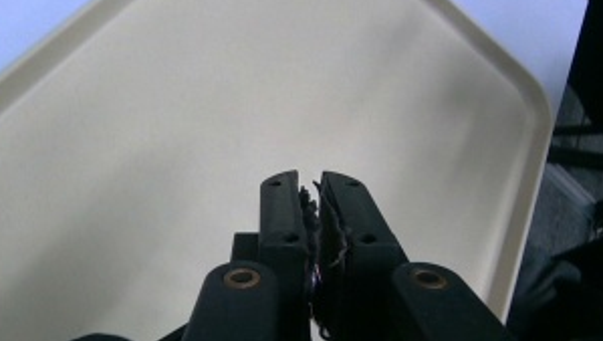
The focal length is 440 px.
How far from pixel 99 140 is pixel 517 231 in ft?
0.82

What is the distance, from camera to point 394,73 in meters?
0.29

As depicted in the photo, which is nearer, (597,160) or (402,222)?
(402,222)

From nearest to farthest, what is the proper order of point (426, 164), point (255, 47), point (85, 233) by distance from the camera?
point (85, 233)
point (255, 47)
point (426, 164)

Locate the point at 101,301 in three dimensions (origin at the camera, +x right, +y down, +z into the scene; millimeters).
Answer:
(-79, 52, 165)

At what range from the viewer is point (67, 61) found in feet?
0.63

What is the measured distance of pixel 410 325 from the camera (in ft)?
0.21

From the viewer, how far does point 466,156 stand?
296mm

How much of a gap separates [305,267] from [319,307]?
1.1 cm

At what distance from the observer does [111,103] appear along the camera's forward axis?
19.6 centimetres

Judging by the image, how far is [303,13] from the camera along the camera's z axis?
274 mm

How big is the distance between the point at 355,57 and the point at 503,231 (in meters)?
0.14

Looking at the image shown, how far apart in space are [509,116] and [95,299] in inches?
11.79

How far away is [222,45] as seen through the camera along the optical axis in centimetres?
23.7

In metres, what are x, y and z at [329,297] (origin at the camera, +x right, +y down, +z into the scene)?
(0.005, 0.025, 0.084)

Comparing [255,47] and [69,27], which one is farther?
[255,47]

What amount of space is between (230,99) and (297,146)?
43 mm

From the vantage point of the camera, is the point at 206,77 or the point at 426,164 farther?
the point at 426,164

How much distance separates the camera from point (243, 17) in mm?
251

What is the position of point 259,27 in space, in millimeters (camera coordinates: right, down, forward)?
(-25, -81, 254)

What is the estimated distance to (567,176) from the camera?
152.2 cm

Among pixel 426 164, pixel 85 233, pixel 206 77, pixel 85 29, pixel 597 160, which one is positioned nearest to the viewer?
pixel 85 233

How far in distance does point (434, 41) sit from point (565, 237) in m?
1.35
